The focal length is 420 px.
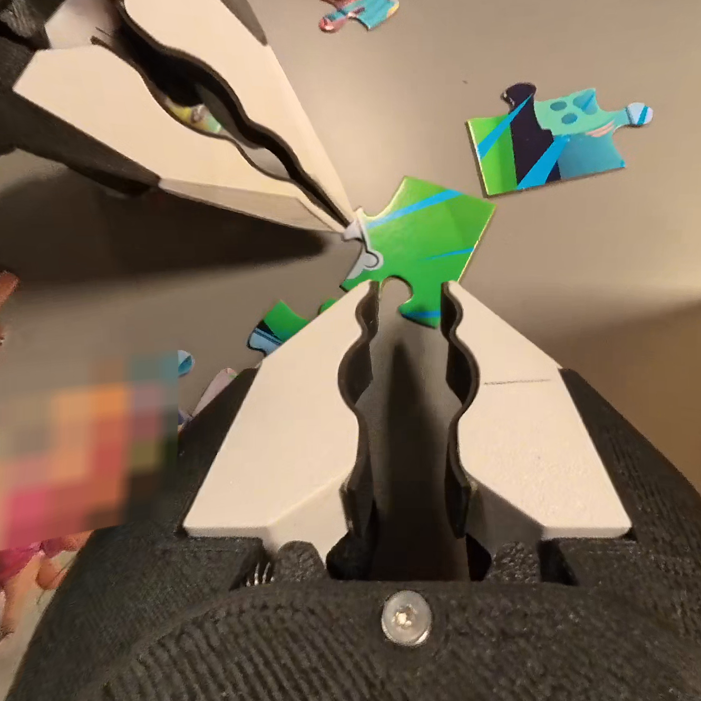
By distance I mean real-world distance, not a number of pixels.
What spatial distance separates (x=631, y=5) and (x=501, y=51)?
6.5cm

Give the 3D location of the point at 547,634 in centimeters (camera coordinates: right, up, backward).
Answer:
(2.3, -3.2, -4.8)

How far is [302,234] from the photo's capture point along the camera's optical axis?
0.624ft

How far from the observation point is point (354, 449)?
0.08 m

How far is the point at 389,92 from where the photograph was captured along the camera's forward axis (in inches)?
7.83

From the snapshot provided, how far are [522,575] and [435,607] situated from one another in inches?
0.53

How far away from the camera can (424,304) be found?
164 mm

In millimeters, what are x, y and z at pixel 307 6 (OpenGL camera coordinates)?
(-22, 194, -233)

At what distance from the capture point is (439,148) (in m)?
0.18

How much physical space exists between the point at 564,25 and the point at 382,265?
150 mm

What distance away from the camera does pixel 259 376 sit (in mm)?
98

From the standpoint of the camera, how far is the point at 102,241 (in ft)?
0.73

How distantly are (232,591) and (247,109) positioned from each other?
0.14m

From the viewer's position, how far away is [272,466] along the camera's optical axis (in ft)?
0.25

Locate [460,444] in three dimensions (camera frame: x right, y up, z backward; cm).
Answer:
(2.1, -1.7, -7.6)

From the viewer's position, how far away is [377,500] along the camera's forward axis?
150 mm
